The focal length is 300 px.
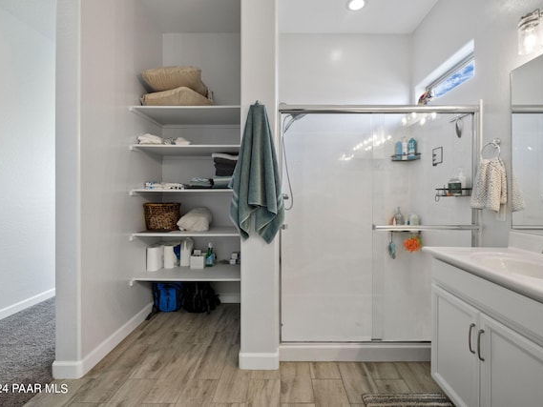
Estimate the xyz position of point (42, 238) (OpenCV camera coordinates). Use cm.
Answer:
(-231, 36, 312)

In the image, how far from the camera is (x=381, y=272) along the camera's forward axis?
2182 mm

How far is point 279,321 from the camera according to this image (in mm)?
2038

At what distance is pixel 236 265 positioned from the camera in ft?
9.36

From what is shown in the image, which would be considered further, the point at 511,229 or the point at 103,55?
the point at 103,55

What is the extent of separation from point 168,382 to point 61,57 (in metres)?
2.00

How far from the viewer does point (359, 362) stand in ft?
6.52

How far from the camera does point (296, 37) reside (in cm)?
318

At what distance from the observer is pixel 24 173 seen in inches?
114

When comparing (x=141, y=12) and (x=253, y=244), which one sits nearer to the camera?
(x=253, y=244)

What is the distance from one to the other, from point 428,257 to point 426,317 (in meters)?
0.43

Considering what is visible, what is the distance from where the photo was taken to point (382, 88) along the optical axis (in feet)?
10.4

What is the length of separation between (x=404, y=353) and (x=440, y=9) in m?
2.80

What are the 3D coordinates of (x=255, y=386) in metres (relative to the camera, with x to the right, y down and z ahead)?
(-0.09, 1.05, 1.73)

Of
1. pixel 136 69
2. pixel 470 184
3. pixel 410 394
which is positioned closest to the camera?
pixel 410 394

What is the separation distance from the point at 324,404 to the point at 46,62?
3841 millimetres

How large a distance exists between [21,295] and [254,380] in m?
2.48

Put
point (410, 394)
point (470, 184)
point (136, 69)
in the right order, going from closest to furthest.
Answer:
point (410, 394) → point (470, 184) → point (136, 69)

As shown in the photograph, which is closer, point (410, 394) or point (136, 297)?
point (410, 394)

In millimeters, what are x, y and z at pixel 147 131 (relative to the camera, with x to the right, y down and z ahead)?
(-1107, -649, 2736)

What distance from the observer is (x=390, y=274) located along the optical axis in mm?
2186

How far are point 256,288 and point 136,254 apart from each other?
1.20 m

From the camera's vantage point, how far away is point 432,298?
5.35 feet
